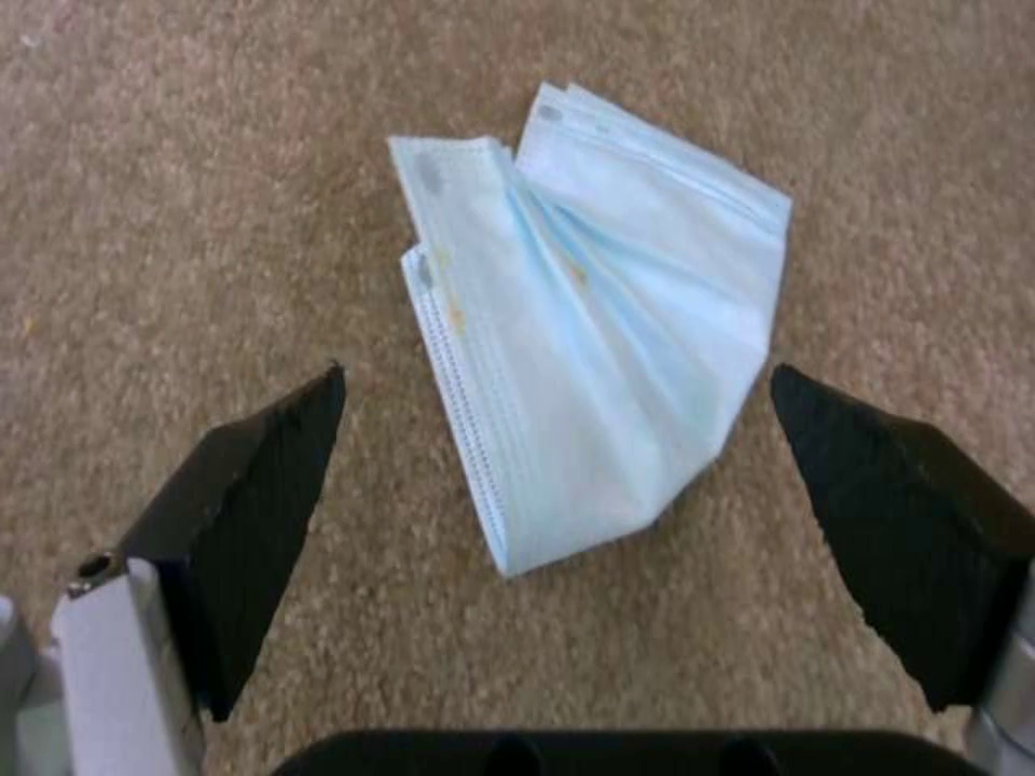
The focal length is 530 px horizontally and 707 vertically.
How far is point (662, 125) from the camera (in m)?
0.184
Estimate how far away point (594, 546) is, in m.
0.140
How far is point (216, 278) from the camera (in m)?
0.158
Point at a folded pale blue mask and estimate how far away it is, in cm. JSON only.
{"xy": [598, 323], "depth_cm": 14.3}
